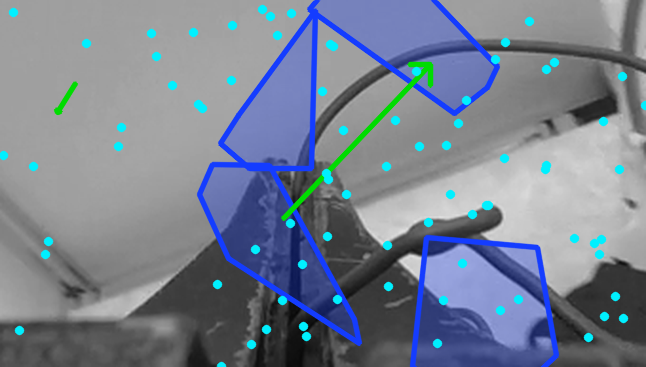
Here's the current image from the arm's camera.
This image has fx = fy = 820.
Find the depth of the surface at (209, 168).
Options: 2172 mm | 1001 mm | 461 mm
1001 mm
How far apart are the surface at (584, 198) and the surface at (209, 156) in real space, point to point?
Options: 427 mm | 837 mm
427 mm
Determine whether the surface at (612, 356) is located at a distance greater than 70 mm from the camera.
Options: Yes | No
No
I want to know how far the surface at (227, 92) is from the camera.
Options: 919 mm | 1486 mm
919 mm
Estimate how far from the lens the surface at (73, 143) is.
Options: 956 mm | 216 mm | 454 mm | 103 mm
956 mm
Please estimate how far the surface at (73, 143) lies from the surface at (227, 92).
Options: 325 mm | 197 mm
197 mm
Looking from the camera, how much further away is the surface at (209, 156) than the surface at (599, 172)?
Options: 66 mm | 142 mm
142 mm
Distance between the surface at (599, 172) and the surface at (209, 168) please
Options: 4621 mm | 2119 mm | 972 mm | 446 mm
446 mm
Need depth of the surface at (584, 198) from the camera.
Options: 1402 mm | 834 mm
834 mm
